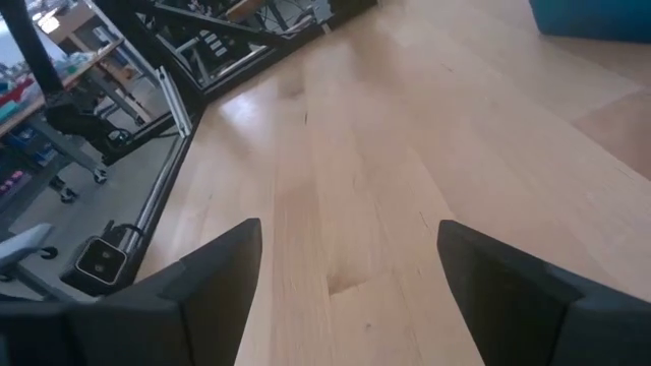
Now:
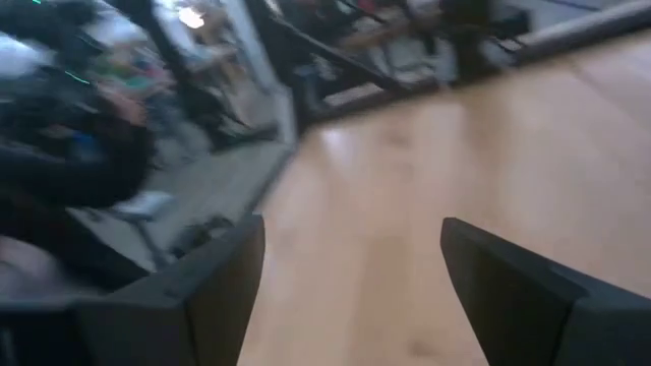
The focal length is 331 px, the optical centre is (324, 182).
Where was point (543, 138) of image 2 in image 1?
[422, 53]
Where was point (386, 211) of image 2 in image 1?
[291, 165]
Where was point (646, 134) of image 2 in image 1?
[504, 25]
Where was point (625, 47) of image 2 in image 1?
out of view
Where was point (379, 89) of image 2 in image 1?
[264, 47]
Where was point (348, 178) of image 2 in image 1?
[251, 144]
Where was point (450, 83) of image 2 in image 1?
[329, 23]
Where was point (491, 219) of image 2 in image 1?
[388, 141]
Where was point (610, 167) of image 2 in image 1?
[480, 62]
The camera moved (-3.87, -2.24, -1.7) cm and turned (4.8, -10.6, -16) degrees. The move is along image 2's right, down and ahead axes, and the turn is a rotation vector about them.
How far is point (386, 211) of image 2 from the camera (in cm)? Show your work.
Same point in image 1: (291, 165)
Lens distortion: small
Corrected for the turn = (291, 165) rotated by (-4.8, 10.6, 16) degrees = (354, 193)
Parallax in x = 354 - 386 = -32 px
Pixels from centre = 354 - 324 = 30 px
Depth = (focal length × move right - pixels from centre × move ahead) / parallax = (331 × (-3.87) - 30 × (-1.7)) / (-32) = (-1280.97 - (-51)) / (-32) = -1229.97 / (-32) = 38.4 cm
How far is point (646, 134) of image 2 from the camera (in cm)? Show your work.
Same point in image 1: (504, 25)
Lens distortion: small
Corrected for the turn = (504, 25) rotated by (-4.8, 10.6, 16) degrees = (624, 108)
Parallax in y = 108 - 134 = -26 px
Pixels from centre = 108 - 182 = -74 px
Depth = (focal length × move down - pixels from centre × move ahead) / parallax = (331 × (-2.24) - (-74) × (-1.7)) / (-26) = (-741.44 - 125.8) / (-26) = -867.24 / (-26) = 33.4 cm
